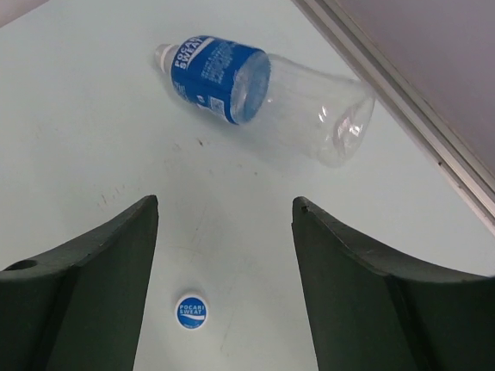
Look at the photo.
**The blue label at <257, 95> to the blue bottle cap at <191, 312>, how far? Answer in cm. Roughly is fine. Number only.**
19

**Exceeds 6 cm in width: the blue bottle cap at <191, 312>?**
no

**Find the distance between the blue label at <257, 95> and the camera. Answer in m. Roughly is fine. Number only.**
0.28

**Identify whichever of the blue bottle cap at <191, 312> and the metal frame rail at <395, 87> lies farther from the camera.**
metal frame rail

